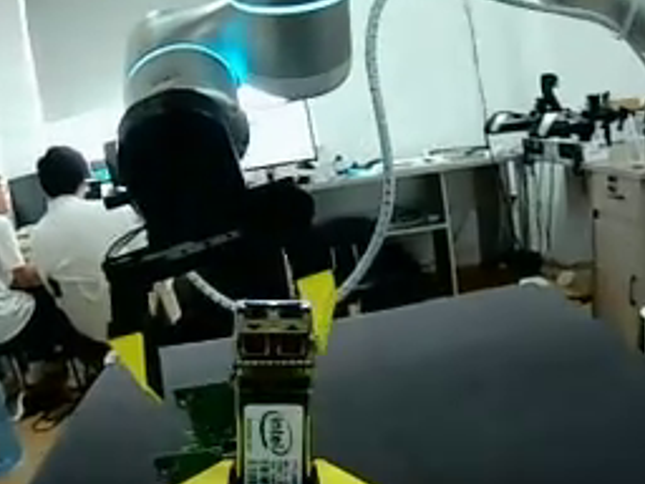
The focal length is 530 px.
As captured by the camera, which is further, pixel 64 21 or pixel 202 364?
pixel 64 21

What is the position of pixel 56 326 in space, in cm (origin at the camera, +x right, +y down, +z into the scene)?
(-125.8, 39.6, 227.4)

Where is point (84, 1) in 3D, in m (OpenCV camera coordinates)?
(-1.432, -1.515, 2.804)

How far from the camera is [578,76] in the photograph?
9.605 feet

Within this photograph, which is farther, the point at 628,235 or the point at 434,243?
the point at 434,243

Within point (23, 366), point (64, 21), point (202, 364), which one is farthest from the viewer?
point (64, 21)

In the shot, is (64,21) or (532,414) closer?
(532,414)

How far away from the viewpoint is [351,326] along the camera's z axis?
30.15 inches

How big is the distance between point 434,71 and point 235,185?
2.903 metres

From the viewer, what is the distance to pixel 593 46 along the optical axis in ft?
9.459

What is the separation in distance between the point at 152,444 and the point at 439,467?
30.1cm

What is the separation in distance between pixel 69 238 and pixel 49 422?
0.861 meters

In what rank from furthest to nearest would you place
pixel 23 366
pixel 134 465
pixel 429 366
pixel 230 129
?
1. pixel 23 366
2. pixel 429 366
3. pixel 134 465
4. pixel 230 129

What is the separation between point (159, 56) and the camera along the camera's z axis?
39.6 centimetres

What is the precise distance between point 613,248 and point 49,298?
8.217ft

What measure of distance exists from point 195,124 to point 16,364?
2.594 meters

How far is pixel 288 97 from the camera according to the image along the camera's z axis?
445mm

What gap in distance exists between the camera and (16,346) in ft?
6.937

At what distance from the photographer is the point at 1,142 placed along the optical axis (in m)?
2.961

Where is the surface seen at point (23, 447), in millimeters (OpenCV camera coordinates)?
(-1243, 862, 1853)

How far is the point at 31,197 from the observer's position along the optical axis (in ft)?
9.838

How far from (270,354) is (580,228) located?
278.1cm

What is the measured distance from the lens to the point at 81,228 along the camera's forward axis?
78.23 inches
